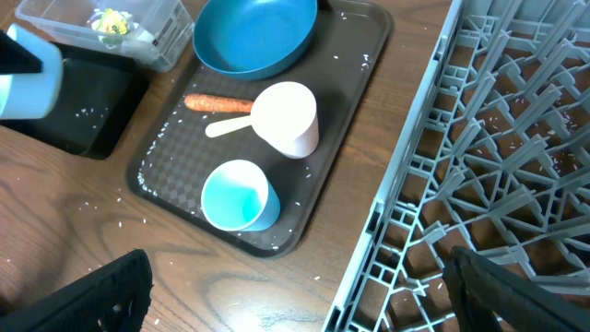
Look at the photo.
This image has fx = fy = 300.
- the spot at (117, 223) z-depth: 447 mm.
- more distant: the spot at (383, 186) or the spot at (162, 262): The spot at (162, 262).
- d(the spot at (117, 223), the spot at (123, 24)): 367 mm.
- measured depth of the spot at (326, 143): 405 mm.
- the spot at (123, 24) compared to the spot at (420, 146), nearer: The spot at (420, 146).
